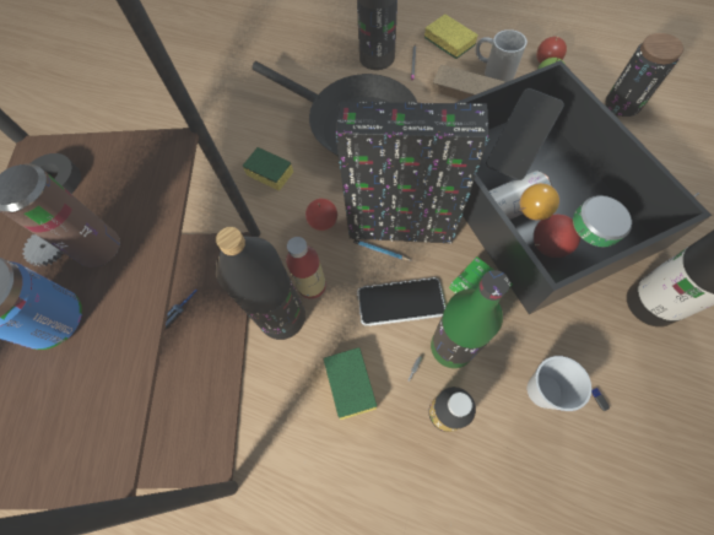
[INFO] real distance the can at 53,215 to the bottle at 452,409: 52 cm
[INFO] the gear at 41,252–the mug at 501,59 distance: 93 cm
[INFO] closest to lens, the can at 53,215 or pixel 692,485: The can at 53,215
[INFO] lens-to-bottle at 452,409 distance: 58 cm
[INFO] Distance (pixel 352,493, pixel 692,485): 51 cm
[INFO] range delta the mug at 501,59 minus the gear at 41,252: 44 cm
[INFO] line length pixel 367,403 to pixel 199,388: 29 cm
